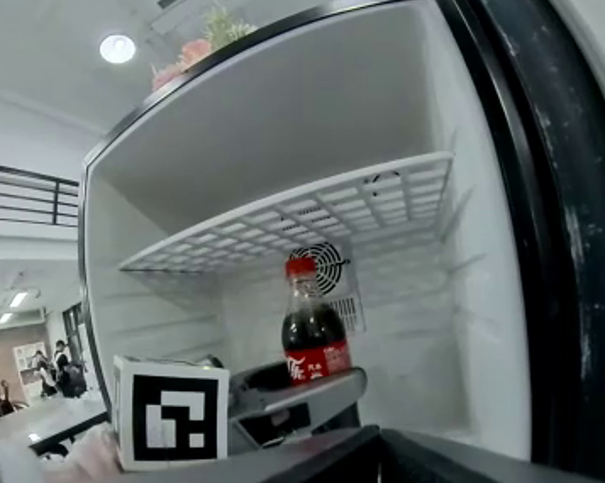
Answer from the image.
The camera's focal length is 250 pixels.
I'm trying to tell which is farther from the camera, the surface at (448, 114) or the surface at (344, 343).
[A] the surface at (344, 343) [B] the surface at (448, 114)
[A]
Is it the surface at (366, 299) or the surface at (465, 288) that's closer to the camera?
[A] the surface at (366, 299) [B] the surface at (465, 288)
[B]
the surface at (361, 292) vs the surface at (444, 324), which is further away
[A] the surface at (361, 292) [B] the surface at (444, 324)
[A]
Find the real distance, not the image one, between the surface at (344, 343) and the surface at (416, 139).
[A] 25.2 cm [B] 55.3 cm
[A]
